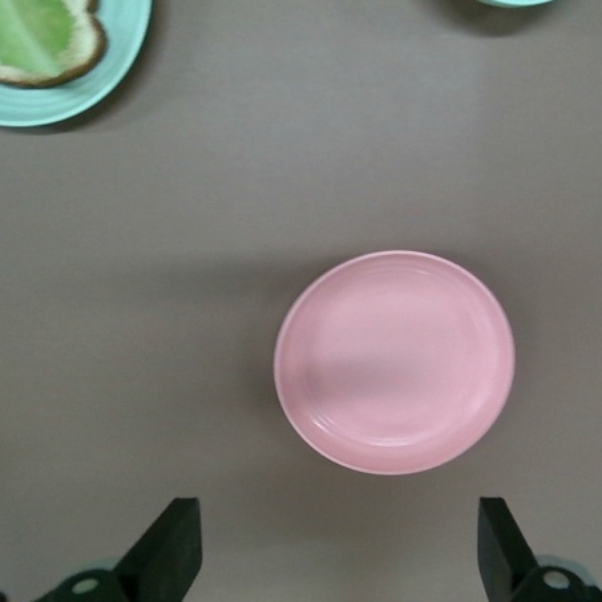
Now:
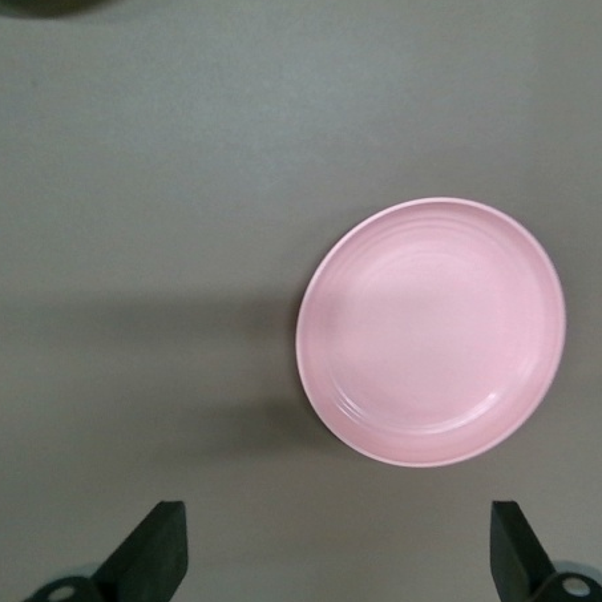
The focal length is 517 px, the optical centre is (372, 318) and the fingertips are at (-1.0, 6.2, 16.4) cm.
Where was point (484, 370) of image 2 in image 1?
[446, 390]
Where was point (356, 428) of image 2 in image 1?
[332, 440]
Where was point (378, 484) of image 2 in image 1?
[358, 486]
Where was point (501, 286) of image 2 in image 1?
[456, 319]
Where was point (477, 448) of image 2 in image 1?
[442, 458]
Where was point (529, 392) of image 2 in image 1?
[486, 410]
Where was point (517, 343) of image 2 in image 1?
[474, 367]
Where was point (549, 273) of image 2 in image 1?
[495, 309]
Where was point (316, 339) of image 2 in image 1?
[292, 365]
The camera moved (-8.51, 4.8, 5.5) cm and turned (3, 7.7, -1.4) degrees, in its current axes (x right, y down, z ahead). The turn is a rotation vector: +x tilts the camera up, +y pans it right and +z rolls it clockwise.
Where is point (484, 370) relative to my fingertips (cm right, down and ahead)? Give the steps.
In image 1: (446, 390)
Lens distortion: small
Corrected for the turn = (446, 390) rotated by (-3, -7.7, 1.4) degrees = (374, 418)
Parallax in x = 374 - 484 = -110 px
Pixels from centre = 374 - 372 = 2 px
Depth = (focal length × move right - pixels from centre × move ahead) / parallax = (517 × (-8.51) - 2 × 5.5) / (-110) = (-4399.67 - 11) / (-110) = -4410.67 / (-110) = 40.1 cm
Right of the camera = (x - centre x) × depth / focal length = (484 - 372) × 40.1 / 517 = 8.7 cm
Down from the camera = (y - centre y) × depth / focal length = (370 - 318) × 40.1 / 517 = 4.0 cm
From the fingertips = (right, down, depth) - fingertips = (8.7, 4.0, 40.1) - (-1.0, 6.2, 16.4) = (9.7, -2.2, 23.7) cm
Between the fingers? no
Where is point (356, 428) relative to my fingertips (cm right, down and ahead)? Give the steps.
In image 1: (332, 440)
Lens distortion: small
Corrected for the turn = (332, 440) rotated by (-3, -7.7, 1.4) degrees = (256, 470)
Parallax in x = 256 - 356 = -100 px
Pixels from centre = 256 - 372 = -116 px
Depth = (focal length × move right - pixels from centre × move ahead) / parallax = (517 × (-8.51) - (-116) × 5.5) / (-100) = (-4399.67 - (-638)) / (-100) = -3761.67 / (-100) = 37.6 cm
Right of the camera = (x - centre x) × depth / focal length = (356 - 372) × 37.6 / 517 = -1.2 cm
Down from the camera = (y - centre y) × depth / focal length = (428 - 318) × 37.6 / 517 = 8.0 cm
From the fingertips = (right, down, depth) - fingertips = (-1.2, 8.0, 37.6) - (-1.0, 6.2, 16.4) = (-0.2, 1.8, 21.2) cm
Between the fingers? no
